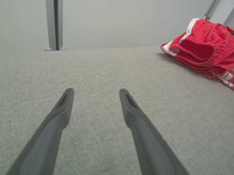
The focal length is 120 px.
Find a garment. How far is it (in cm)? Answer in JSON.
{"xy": [202, 48], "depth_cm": 27.2}
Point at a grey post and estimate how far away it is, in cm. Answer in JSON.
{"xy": [52, 24], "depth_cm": 53.3}
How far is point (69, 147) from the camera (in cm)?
11.9
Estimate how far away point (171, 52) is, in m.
0.322
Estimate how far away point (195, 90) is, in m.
0.229
